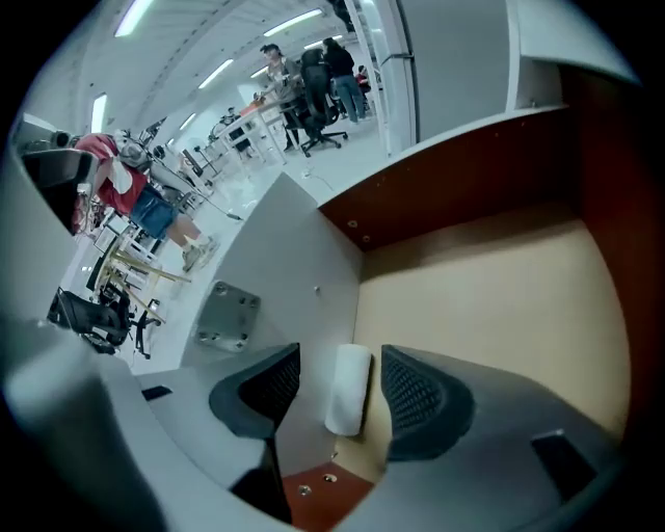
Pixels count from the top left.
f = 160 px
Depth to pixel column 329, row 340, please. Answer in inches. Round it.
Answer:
Pixel column 329, row 340 sits about 6in away.
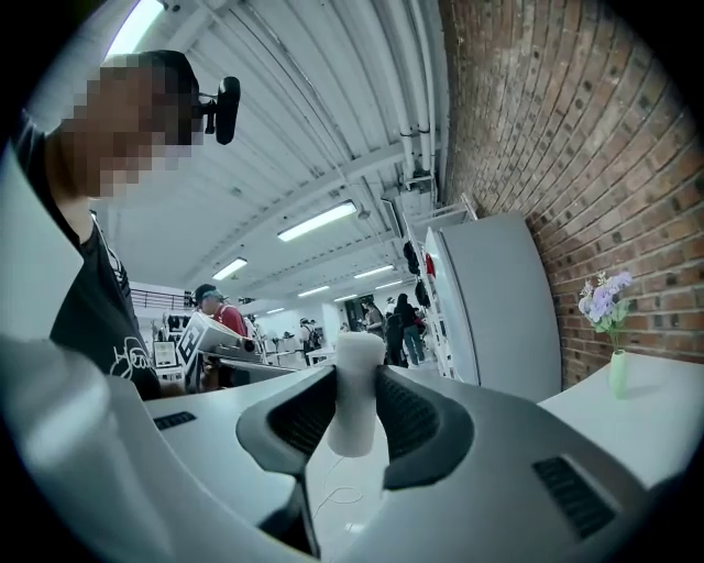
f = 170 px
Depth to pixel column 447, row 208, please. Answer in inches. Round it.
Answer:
Pixel column 447, row 208 sits about 53in away.
